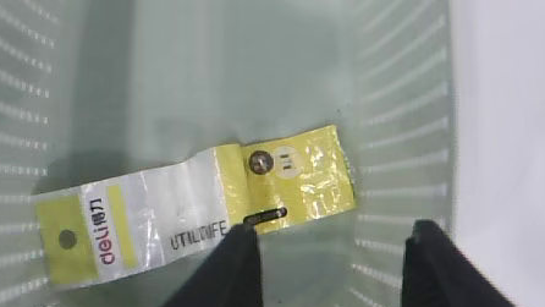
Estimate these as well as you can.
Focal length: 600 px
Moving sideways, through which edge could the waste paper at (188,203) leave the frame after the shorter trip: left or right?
left

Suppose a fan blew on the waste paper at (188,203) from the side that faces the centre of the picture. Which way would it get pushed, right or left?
left

